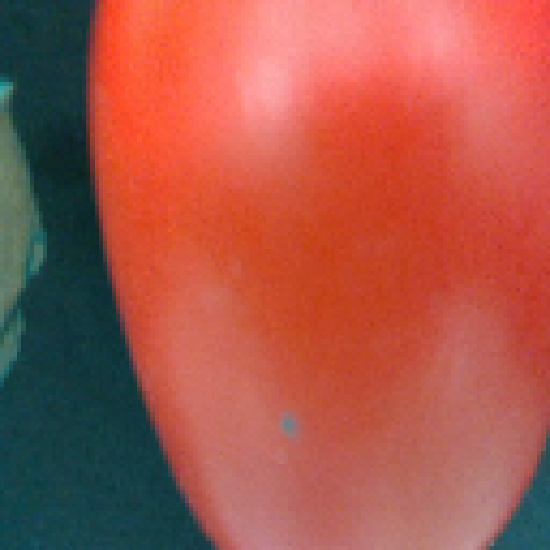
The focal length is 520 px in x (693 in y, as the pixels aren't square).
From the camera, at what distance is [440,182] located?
4.4 centimetres

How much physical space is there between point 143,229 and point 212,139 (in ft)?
0.034

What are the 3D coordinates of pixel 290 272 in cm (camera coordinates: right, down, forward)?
(0.1, 0.0, 4.6)

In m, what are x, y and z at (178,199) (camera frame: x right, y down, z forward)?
(-0.008, -0.005, 0.046)

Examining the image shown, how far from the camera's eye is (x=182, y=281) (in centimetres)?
4.8

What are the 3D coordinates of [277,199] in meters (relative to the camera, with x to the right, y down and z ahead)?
(0.000, -0.005, 0.044)

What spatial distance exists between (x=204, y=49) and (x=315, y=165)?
0.45 inches

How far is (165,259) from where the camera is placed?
0.048m

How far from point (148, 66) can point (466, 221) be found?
0.095 ft

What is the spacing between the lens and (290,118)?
1.65 inches

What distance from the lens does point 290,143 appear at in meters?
0.042

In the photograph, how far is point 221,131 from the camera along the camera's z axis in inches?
1.68

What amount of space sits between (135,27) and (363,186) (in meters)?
0.022

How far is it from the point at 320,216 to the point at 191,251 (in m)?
0.012

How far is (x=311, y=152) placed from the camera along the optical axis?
0.139 feet

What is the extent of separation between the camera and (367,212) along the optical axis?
0.044 m

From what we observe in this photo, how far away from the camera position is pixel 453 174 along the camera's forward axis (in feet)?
0.145
